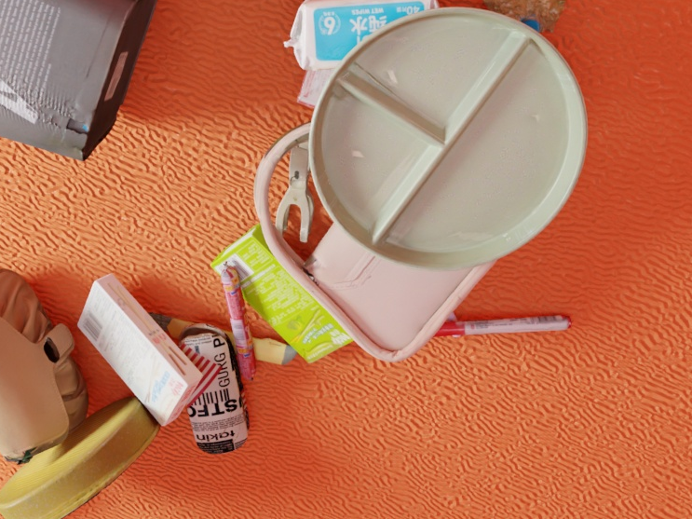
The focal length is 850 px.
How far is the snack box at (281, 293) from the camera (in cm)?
90.0
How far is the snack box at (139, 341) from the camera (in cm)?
92.7
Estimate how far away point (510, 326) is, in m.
0.881
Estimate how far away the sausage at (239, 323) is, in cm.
91.7
